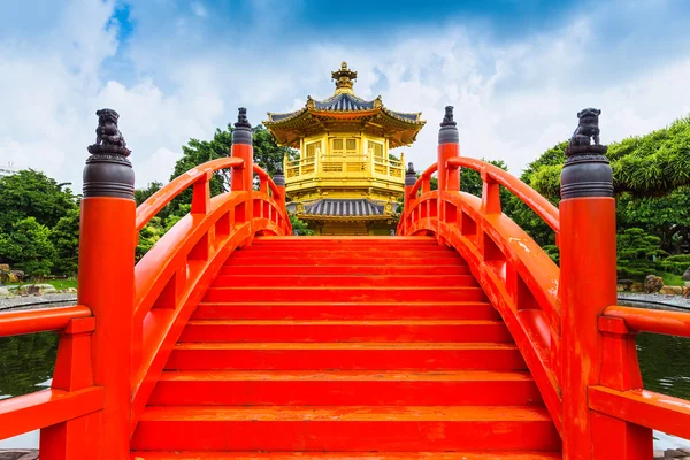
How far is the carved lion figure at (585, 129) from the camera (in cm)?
233.8
